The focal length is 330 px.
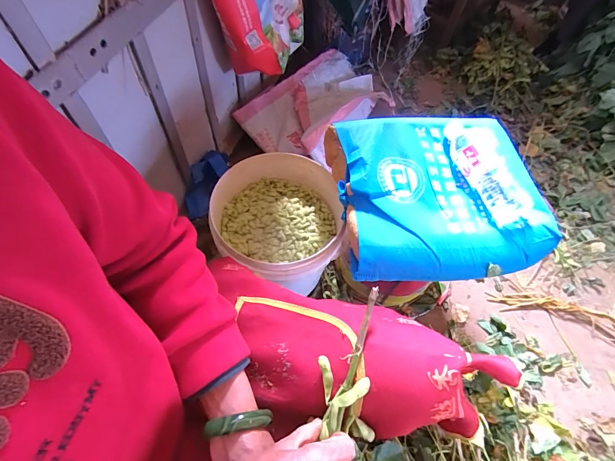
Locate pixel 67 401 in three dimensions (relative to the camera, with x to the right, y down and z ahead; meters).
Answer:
(-0.144, 0.103, 0.200)

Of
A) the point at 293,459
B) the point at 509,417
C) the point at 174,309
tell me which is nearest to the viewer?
the point at 293,459

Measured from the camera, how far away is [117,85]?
0.546 meters

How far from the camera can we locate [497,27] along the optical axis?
131.0 centimetres

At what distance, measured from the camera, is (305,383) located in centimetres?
37.3

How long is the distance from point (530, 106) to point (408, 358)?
1316mm

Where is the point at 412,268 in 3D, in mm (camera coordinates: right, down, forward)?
(171, 63, 545)

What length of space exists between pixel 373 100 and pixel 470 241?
74.9 centimetres

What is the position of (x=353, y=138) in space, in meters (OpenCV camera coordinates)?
(0.084, -0.170, 0.611)

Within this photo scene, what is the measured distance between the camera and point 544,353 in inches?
32.89

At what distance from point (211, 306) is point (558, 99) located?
4.815ft

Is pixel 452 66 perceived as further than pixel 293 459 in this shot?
Yes

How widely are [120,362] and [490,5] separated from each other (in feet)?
6.339

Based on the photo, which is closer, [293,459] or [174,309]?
[293,459]

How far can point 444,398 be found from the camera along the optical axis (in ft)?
1.146

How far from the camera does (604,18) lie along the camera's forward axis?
1.120 metres

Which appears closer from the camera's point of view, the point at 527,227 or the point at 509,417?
the point at 527,227

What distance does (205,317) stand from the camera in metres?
0.333

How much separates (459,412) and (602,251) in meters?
0.948

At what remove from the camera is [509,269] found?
1.873ft

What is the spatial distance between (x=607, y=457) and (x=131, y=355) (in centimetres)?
101.0

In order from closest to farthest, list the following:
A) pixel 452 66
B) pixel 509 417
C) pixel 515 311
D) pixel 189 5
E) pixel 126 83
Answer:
pixel 126 83, pixel 189 5, pixel 509 417, pixel 515 311, pixel 452 66

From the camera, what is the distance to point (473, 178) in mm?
605
